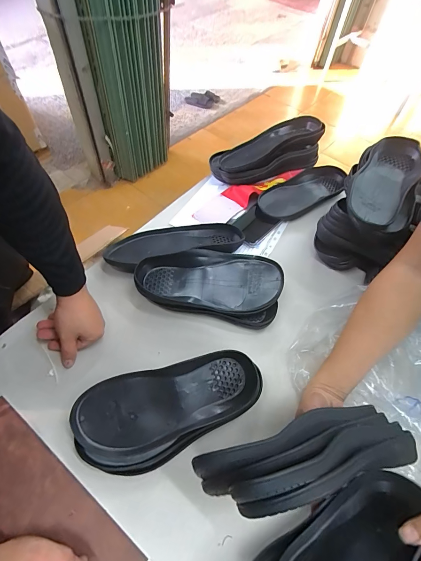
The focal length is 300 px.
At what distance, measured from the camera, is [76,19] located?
101.8cm

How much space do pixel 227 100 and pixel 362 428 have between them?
2130 millimetres

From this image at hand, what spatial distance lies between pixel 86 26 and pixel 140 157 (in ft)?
1.939

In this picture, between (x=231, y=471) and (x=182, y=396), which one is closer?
(x=231, y=471)

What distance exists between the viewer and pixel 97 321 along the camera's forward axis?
0.486 metres

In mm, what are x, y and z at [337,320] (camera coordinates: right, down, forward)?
(233, 74, 548)

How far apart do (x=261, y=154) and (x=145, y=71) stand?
0.974m

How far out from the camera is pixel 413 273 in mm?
409

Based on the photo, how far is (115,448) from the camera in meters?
0.406

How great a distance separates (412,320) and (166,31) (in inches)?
55.97

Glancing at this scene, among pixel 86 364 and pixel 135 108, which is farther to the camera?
pixel 135 108

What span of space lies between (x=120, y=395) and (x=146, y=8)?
4.298ft

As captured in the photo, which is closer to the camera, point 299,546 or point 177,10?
point 299,546

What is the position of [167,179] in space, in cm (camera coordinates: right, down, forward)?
(-24.4, -57.9, 171.3)

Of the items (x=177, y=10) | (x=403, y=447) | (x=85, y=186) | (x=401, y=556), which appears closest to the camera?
(x=401, y=556)

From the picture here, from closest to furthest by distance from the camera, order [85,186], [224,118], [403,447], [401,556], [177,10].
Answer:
[401,556]
[403,447]
[85,186]
[224,118]
[177,10]

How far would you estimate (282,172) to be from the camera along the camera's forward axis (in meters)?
0.710

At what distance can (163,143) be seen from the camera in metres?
1.638

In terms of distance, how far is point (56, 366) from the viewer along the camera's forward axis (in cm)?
47.9

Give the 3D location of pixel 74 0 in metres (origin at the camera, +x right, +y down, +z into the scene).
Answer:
(-0.451, -0.928, 0.988)

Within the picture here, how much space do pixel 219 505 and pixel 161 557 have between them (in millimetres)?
88

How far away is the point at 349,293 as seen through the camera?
546 millimetres

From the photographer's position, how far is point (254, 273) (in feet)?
1.784
